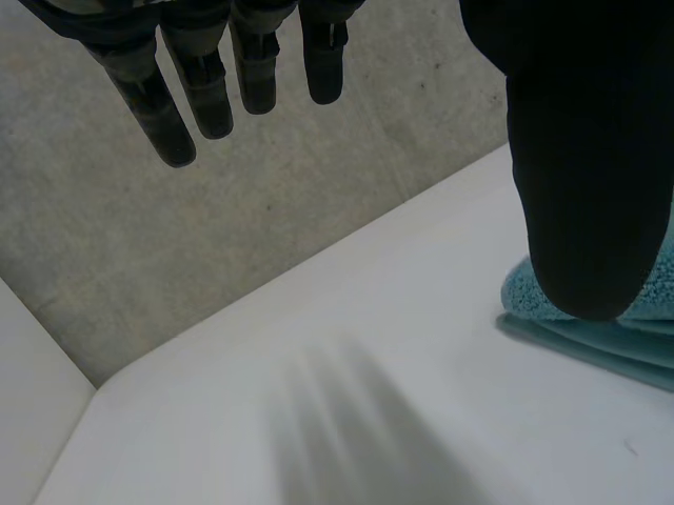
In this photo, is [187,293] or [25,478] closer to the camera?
[25,478]

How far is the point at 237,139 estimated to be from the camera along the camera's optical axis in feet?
1.97

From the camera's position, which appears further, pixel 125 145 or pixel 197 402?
pixel 125 145

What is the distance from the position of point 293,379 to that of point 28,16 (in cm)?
54.7

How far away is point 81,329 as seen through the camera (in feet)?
1.96

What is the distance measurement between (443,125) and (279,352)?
464mm

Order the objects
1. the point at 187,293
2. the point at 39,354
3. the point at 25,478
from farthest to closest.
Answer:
the point at 187,293
the point at 39,354
the point at 25,478

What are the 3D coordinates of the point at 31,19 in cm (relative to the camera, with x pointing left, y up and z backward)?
(37.9, 29.3, -50.8)

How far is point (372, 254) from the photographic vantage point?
0.57m

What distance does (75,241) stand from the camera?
572mm

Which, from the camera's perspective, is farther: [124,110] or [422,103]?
[422,103]

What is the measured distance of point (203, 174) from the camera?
1.965 ft

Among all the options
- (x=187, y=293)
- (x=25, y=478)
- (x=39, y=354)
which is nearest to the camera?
(x=25, y=478)

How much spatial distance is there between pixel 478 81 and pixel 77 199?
638 mm

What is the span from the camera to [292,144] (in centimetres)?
62.3

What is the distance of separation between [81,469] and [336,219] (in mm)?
452

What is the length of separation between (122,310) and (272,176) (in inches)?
11.74

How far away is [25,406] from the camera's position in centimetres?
45.8

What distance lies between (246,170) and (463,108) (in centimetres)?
37.1

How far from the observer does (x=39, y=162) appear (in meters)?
0.54

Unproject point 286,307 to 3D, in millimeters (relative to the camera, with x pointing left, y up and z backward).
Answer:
(66, -67, -537)

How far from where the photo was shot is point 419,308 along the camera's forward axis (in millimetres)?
396

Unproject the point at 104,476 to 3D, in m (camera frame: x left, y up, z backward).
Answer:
(0.216, -0.205, -0.380)
